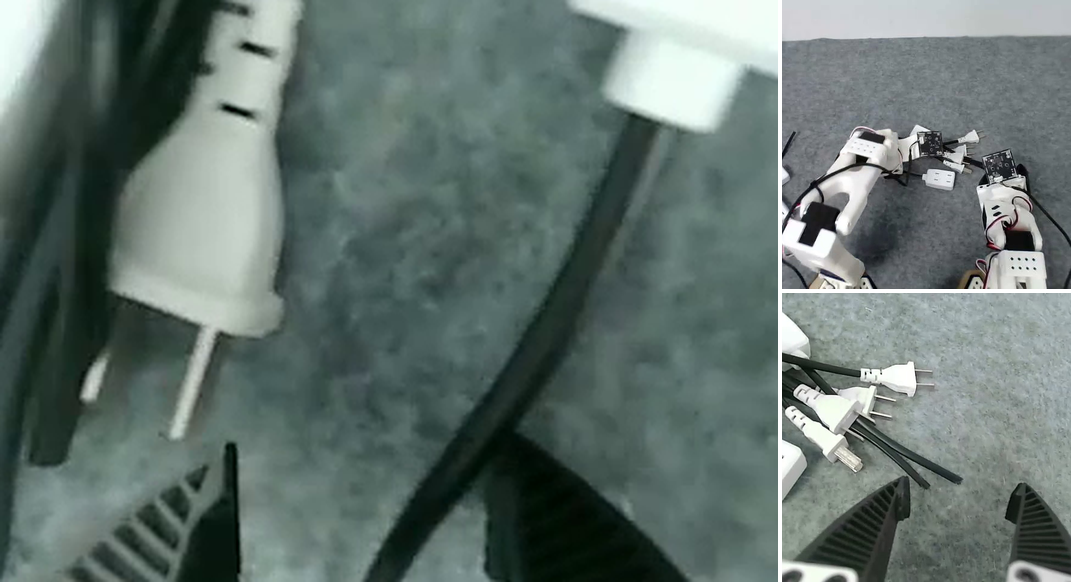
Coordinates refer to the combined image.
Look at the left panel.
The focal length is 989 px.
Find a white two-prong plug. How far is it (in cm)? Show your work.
Pixel: (201, 211)
Endpoints: (187, 423), (214, 11)
Size in pixels = sqrt((214 - 187)**2 + (423 - 11)**2) = 413 px
True size ~ 5.2 cm
Depth = focal length * true size / size in pixels = 989 * 5.2 / 413 = 12.5 cm
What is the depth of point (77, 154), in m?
0.112
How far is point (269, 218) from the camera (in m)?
0.119
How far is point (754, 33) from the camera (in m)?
0.089
